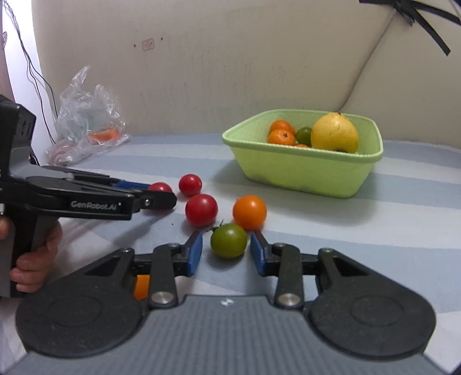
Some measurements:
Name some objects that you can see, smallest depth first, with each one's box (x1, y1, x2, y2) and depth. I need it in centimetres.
- green tomato: [211, 224, 247, 258], 14.0 cm
- orange tomato: [233, 195, 267, 230], 17.7 cm
- green plastic basket: [222, 109, 383, 198], 18.1 cm
- yellow round fruit: [311, 112, 359, 153], 23.5 cm
- orange tomato: [267, 129, 296, 146], 27.6 cm
- green tomato: [296, 127, 311, 147], 30.7 cm
- orange tomato: [269, 119, 296, 136], 30.8 cm
- clear plastic bag: [47, 66, 130, 166], 48.7 cm

